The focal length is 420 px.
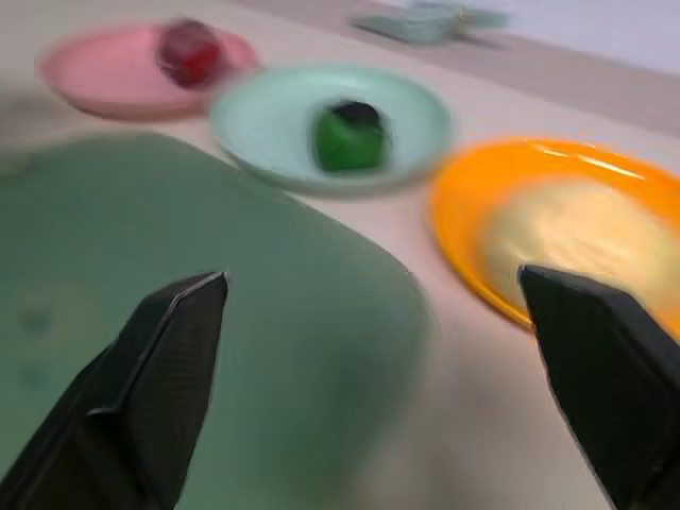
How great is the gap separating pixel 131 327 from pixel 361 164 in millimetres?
242

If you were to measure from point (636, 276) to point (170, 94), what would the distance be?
1.277 ft

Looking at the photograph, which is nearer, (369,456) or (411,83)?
(369,456)

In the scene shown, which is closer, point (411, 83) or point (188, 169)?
point (188, 169)

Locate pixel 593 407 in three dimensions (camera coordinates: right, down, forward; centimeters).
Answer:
(4.6, 2.7, 7.4)

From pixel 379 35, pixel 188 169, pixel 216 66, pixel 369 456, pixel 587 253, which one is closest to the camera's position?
pixel 369 456

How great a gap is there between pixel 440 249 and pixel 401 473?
0.134 m

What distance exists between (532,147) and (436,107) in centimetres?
8.9

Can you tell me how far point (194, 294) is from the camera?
0.079 metres

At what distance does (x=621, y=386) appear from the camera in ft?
0.217

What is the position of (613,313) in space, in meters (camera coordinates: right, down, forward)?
(0.046, 0.010, 0.068)

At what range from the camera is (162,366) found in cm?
6.5

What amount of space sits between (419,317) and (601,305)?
0.484 ft

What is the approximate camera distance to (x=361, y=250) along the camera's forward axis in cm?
25.1

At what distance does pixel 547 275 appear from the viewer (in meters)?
0.091

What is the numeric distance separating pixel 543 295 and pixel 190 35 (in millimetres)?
392

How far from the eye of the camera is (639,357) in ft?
0.204

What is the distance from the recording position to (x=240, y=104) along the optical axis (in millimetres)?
358

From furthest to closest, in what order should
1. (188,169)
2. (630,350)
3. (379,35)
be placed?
(379,35) → (188,169) → (630,350)

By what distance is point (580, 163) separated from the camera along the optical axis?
0.320 meters

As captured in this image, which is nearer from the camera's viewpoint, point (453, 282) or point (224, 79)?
point (453, 282)

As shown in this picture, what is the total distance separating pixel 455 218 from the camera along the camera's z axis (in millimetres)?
259

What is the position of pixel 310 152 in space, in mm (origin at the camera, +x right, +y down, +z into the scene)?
(-19, -80, 326)
